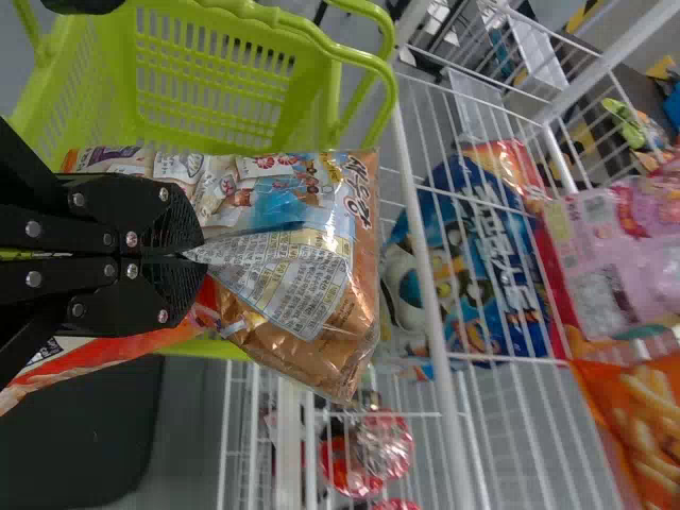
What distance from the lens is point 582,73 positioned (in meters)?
0.515

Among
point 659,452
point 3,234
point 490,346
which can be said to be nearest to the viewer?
point 3,234

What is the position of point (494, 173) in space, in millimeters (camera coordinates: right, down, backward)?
(182, -96, -507)

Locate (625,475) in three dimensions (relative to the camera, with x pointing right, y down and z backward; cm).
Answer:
(22.4, 17.9, -33.2)

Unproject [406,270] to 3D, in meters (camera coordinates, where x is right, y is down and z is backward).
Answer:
(0.080, 0.023, -0.548)

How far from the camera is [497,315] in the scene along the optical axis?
45.6 centimetres

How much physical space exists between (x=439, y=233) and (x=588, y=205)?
184 millimetres

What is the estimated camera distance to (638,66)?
65.77 inches

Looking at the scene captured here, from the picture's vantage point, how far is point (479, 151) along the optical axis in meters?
0.524

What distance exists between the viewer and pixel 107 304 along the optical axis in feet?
0.383

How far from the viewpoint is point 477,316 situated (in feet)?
1.538

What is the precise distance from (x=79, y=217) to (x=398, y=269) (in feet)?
1.551

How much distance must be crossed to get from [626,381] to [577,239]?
12.4cm

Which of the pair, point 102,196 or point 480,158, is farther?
point 480,158

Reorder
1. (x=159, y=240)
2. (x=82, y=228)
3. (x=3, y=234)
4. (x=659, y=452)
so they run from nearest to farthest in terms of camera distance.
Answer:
(x=3, y=234), (x=82, y=228), (x=159, y=240), (x=659, y=452)

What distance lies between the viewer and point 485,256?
0.480m

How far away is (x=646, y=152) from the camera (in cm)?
108.2

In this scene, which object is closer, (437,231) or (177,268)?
(177,268)

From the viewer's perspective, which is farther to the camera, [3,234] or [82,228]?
[82,228]

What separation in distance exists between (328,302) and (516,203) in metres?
0.375

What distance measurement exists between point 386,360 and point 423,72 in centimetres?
215.9

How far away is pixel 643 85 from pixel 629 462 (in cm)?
157.1

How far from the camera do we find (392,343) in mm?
547
